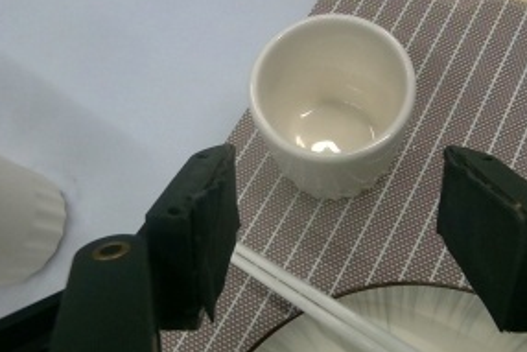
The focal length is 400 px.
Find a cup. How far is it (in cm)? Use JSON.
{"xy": [332, 80], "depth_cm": 20.1}
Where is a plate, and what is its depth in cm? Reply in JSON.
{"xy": [435, 316], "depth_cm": 16.7}
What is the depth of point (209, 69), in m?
0.24
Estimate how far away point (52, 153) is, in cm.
23.1
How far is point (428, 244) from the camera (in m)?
0.20
